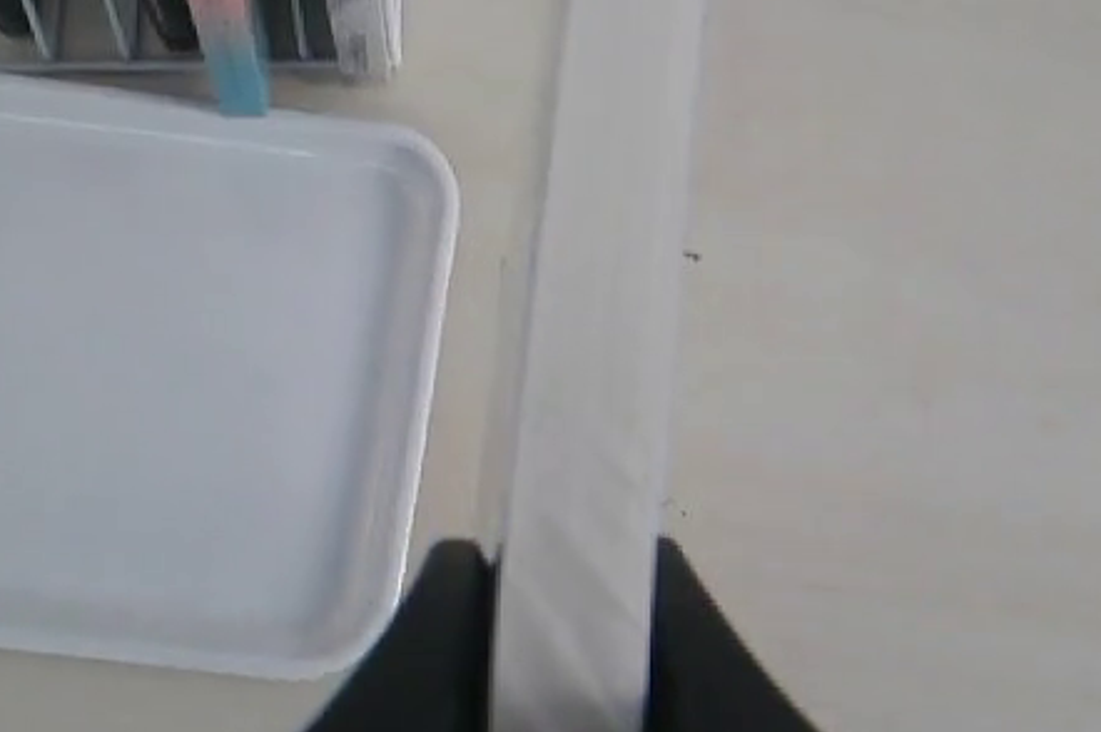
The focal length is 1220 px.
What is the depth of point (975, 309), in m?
0.448
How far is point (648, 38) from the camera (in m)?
0.095
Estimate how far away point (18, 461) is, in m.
0.416
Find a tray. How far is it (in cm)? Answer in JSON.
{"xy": [100, 342], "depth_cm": 42.9}
